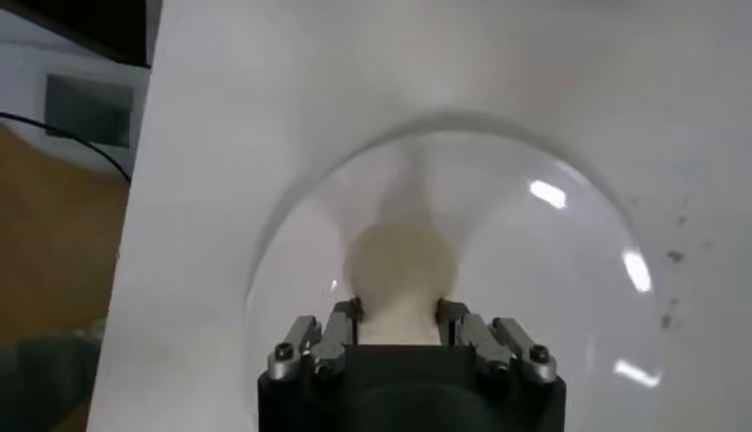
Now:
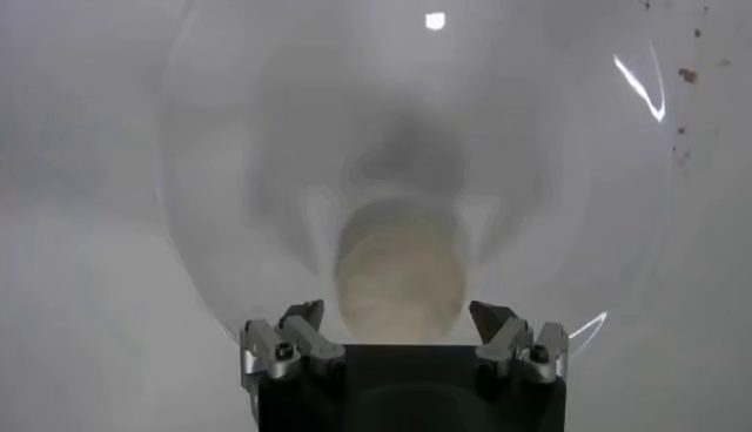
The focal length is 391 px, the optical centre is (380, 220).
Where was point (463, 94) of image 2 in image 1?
[482, 280]
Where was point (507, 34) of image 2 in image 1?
[517, 232]
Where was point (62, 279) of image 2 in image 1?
out of view
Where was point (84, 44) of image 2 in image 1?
[187, 248]
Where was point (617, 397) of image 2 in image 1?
out of view
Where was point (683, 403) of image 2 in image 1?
out of view
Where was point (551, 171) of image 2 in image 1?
[559, 341]
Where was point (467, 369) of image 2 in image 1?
on the gripper
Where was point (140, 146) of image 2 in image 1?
[223, 325]
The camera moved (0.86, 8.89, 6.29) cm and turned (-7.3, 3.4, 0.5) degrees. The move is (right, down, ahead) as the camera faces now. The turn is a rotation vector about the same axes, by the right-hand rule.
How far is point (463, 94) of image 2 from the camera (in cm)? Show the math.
In image 1: (482, 280)
Lens distortion: small
Corrected for the turn = (482, 280) rotated by (7.3, -3.4, -0.5) degrees = (457, 228)
Parallax in y = 228 − 94 = 134 px
Pixels from centre = 228 − 220 = 8 px
Depth = (focal length × move down − pixels from centre × move ahead) / parallax = (391 × 8.89 − 8 × 6.29) / 134 = (3475.99 − 50.32) / 134 = 3425.67 / 134 = 25.6 cm
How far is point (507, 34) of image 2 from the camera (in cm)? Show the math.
In image 1: (517, 232)
Lens distortion: small
Corrected for the turn = (517, 232) rotated by (7.3, -3.4, -0.5) degrees = (492, 181)
Parallax in y = 181 − 34 = 147 px
Pixels from centre = 181 − 220 = -39 px
Depth = (focal length × move down − pixels from centre × move ahead) / parallax = (391 × 8.89 − (-39) × 6.29) / 147 = (3475.99 − (-245.31)) / 147 = 3721.3 / 147 = 25.3 cm
